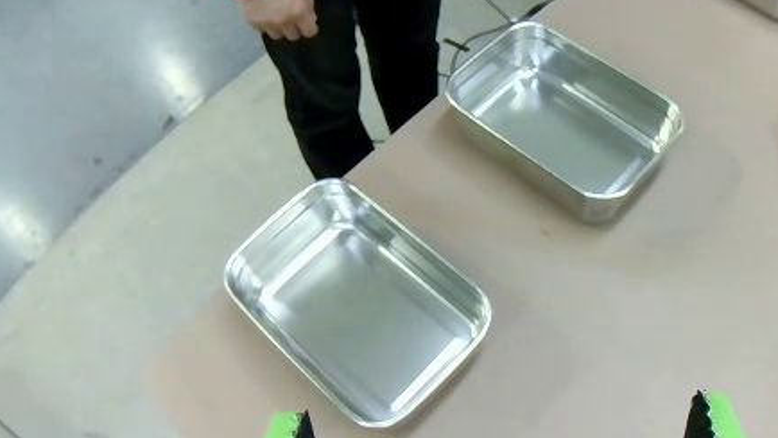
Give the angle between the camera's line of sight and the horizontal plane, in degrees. 58
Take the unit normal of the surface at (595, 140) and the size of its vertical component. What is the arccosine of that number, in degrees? 1
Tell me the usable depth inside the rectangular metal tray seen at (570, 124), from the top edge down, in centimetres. 5.5
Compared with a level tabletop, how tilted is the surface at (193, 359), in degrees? 0
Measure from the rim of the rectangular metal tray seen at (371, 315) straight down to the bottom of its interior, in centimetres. 5.3
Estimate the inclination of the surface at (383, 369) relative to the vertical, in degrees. 89
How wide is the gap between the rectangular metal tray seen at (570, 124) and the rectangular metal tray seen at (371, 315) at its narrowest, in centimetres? 9.7
